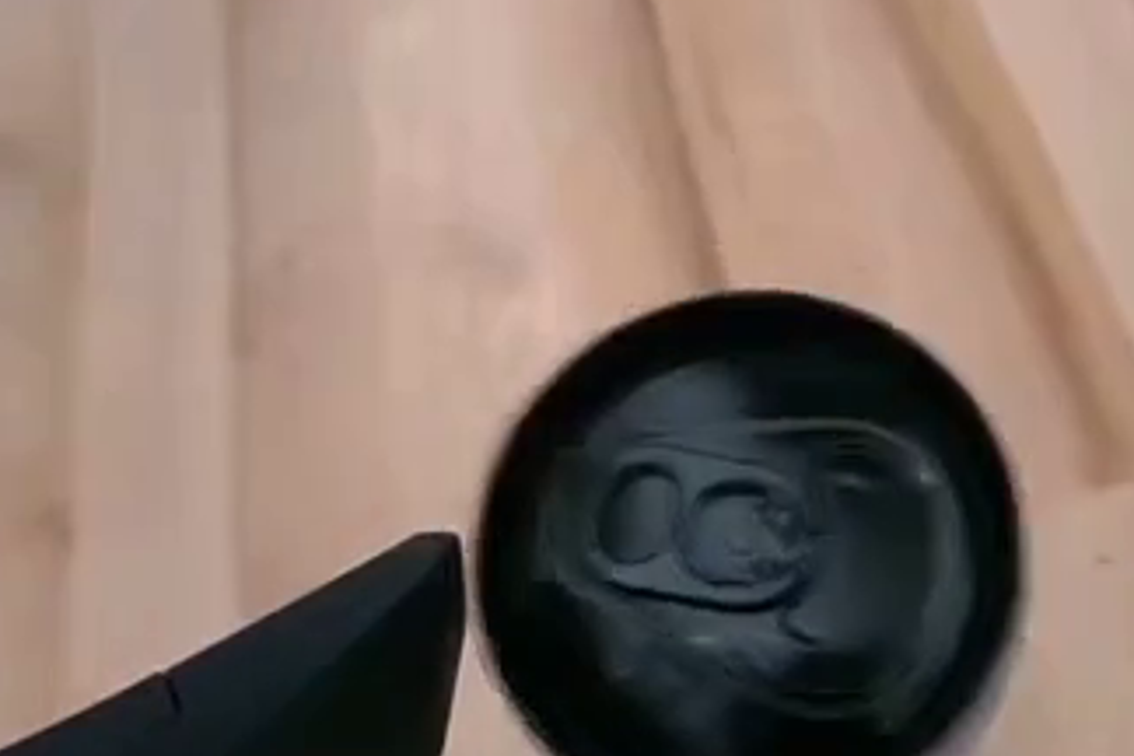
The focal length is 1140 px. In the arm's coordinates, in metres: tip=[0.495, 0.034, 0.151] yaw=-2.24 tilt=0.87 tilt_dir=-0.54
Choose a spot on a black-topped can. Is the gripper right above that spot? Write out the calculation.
Black-topped can: pixel (750, 516)
Going straight down, the gripper lands at: (827, 592)
Offset right in the image: about -0.008 m
Offset up in the image: about 0.008 m
Image right, in the arm's axes = (cos(yaw), sin(yaw)) = (cos(-2.24), sin(-2.24)) = (-0.620, -0.784)
Image up, in the arm's axes = (-sin(yaw), cos(yaw)) = (0.784, -0.620)
Move = offset right * image right + offset up * image up = -0.008 * (-0.620, -0.784) + 0.008 * (0.784, -0.620) = (0.011, 0.001) m
Target = tip + move = (0.495, 0.034) + (0.011, 0.001) = (0.506, 0.035) m
Distance to move = sqrt(0.011^2 + 0.001^2) = 0.011 m
Lined up (within 0.02 m)? 0.011 < 0.02, so yes
